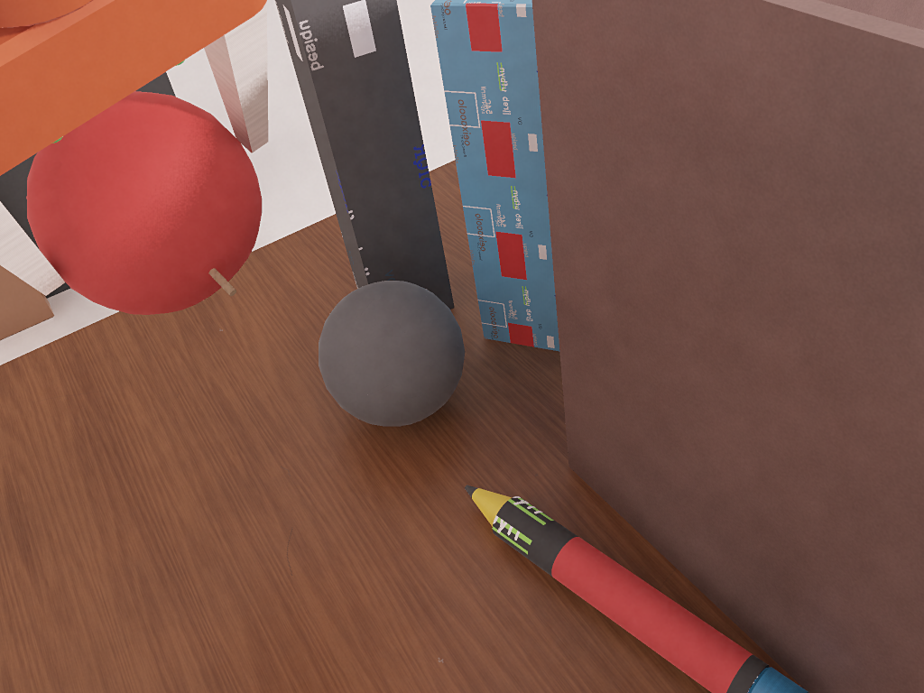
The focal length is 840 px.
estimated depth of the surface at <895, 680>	23.5 cm
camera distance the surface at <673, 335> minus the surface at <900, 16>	-7.2 cm
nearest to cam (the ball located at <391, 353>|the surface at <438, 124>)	the ball located at <391, 353>
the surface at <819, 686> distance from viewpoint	27.2 cm
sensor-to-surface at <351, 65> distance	34.8 cm
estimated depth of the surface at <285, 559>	34.9 cm
